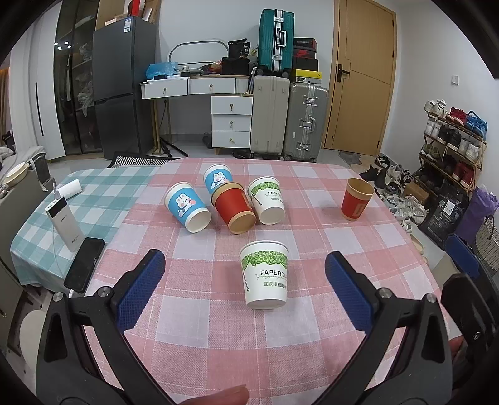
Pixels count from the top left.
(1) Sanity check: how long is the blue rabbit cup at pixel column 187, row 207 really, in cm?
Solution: 11.7 cm
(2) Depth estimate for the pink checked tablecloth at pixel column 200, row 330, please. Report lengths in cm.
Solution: 22.5 cm
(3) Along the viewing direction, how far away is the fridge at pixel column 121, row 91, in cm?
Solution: 147.8 cm
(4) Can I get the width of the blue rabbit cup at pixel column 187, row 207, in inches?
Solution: 2.6 in
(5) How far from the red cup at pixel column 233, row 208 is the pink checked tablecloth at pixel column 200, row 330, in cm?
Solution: 23.5 cm
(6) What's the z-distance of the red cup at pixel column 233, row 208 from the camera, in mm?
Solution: 379 mm
